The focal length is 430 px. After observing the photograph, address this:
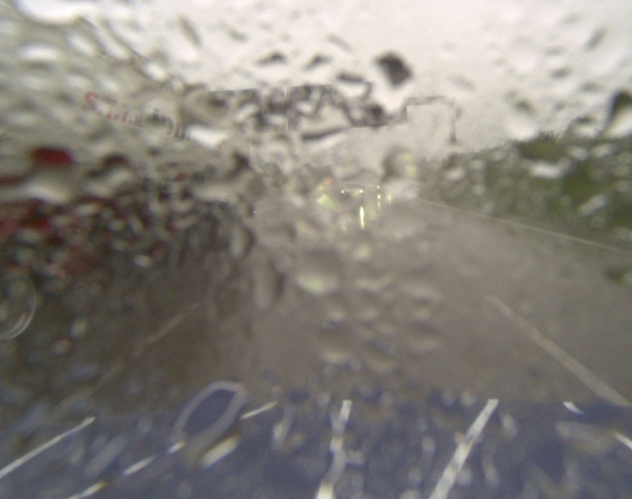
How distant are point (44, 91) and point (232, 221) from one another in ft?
24.3

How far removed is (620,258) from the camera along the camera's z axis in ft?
32.9

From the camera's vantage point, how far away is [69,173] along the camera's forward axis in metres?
5.15

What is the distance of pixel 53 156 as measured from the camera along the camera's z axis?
477 centimetres

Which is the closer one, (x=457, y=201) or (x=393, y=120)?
(x=457, y=201)

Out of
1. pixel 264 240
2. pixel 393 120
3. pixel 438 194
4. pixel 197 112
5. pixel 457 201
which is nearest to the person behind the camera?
pixel 197 112

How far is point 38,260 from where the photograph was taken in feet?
19.3

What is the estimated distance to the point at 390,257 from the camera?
951 cm

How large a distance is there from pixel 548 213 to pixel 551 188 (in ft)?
5.67

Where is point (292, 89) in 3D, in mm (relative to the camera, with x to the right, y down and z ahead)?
(-1961, -13506, 34910)

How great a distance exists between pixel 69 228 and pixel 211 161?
441cm

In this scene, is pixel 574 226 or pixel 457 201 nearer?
pixel 574 226

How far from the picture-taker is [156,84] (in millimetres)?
7657

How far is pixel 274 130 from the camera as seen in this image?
35.6m

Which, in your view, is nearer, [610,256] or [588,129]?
[610,256]

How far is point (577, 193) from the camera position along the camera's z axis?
40.3ft

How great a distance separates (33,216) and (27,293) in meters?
1.16

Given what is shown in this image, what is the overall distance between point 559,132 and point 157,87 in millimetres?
72480

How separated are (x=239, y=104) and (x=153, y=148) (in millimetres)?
30664

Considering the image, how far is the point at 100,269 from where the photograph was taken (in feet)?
19.4

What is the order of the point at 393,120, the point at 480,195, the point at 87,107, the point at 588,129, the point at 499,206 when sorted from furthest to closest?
the point at 393,120, the point at 480,195, the point at 499,206, the point at 588,129, the point at 87,107

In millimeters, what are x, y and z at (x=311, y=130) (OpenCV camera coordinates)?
(-266, -10047, 35288)

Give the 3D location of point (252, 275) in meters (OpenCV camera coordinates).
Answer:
(-1.12, 0.44, 8.17)
